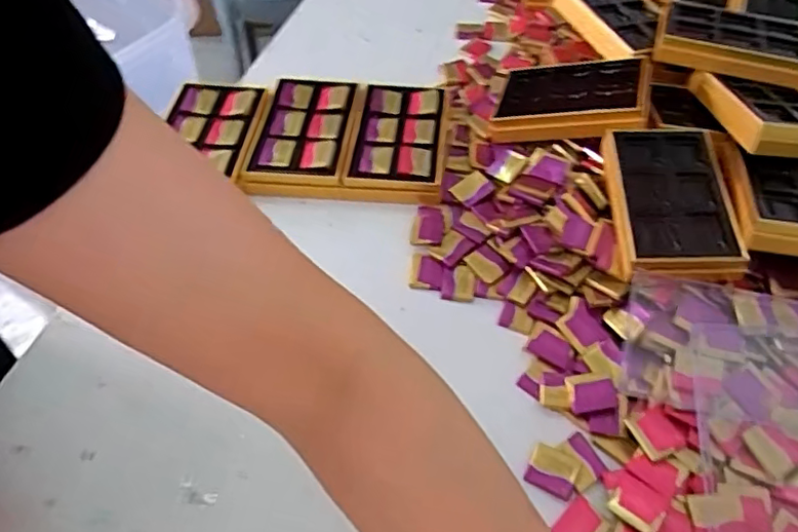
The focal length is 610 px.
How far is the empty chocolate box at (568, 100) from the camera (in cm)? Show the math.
Opposite edges: (495, 106), (649, 96)
True span ≈ 17.1 cm
Span in the image = √((649 - 495)² + (106 - 96)²) = 154 px
Distance from the camera = focal length · true span / span in the image = 610 · 17.1 / 154 = 67.7 cm
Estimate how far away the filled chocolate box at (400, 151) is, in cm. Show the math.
Opposite edges: (393, 85), (393, 202)
True span ≈ 13.4 cm
Span in the image = 202 - 85 = 117 px
Distance from the camera = focal length · true span / span in the image = 610 · 13.4 / 117 = 69.9 cm
